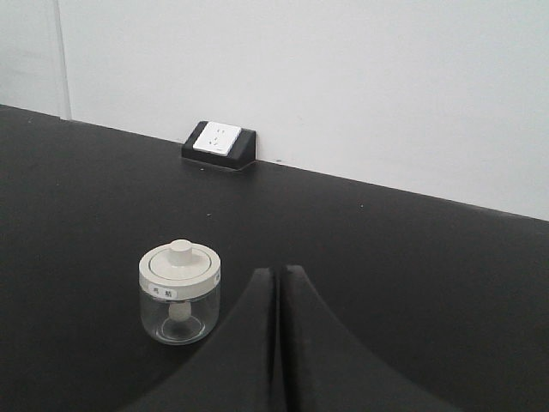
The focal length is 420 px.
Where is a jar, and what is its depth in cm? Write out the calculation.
Position in the image: (180, 272)
Opposite edges: (179, 239), (179, 344)
Apparent size = 344 - 239 = 105 px
Actual size ≈ 10.6 cm
Depth = focal length * actual size / apparent size = 420 * 10.6 / 105 = 42.4 cm
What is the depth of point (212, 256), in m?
0.455
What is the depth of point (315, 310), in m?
0.093
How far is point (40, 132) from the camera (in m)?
1.064
